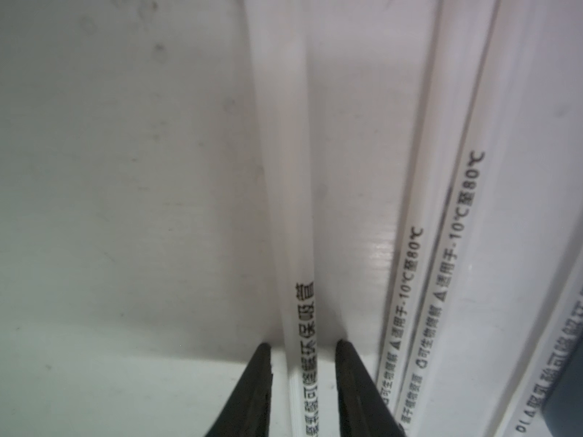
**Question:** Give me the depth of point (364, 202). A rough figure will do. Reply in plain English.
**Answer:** I'd estimate 3in.

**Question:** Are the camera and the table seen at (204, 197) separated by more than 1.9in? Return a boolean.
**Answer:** True

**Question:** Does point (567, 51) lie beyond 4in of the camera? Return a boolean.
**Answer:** False

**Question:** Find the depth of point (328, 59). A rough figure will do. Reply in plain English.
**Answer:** I'd say 2in.

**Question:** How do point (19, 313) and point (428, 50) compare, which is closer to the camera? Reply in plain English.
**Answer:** That's point (428, 50).

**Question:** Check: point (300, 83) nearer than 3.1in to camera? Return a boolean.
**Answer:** True

